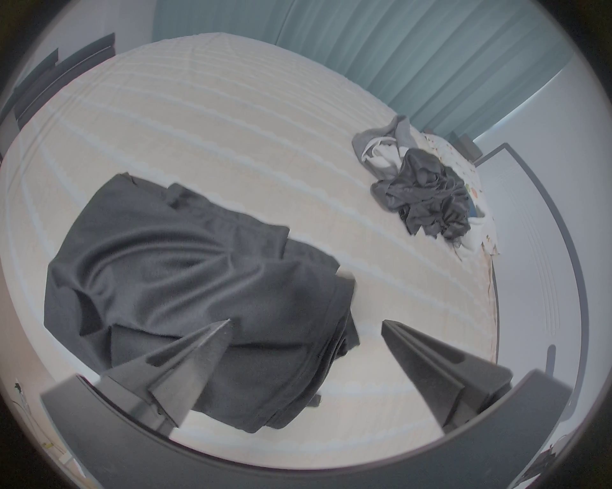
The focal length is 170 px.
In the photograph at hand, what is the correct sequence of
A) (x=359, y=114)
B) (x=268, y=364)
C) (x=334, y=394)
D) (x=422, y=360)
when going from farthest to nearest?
(x=359, y=114) > (x=334, y=394) > (x=268, y=364) > (x=422, y=360)

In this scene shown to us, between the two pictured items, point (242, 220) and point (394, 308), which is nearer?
point (242, 220)

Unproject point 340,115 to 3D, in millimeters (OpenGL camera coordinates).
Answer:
(97, 356, -377)

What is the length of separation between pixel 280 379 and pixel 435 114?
1735 mm

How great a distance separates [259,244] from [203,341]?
0.099 m

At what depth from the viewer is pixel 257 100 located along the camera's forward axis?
26.7 cm

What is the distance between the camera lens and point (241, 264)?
0.444ft

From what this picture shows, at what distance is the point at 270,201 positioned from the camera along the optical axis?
19.4 cm

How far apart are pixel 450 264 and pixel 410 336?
41.6cm

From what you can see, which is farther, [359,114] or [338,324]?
[359,114]

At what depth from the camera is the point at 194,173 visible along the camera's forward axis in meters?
0.167

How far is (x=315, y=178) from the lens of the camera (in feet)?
0.779

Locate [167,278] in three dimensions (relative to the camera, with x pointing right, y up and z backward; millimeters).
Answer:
(-109, -27, -106)

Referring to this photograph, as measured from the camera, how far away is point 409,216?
280mm

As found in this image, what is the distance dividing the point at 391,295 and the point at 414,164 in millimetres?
230

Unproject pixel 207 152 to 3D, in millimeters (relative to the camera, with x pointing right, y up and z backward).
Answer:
(-130, 123, -183)

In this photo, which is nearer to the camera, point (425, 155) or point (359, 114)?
point (425, 155)

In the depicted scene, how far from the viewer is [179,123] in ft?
0.590

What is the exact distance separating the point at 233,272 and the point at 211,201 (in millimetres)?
91

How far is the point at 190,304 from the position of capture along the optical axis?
107 mm

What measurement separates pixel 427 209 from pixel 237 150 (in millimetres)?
371

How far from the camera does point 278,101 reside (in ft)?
0.955

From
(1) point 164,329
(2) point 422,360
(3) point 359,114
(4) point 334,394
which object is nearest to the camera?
(2) point 422,360
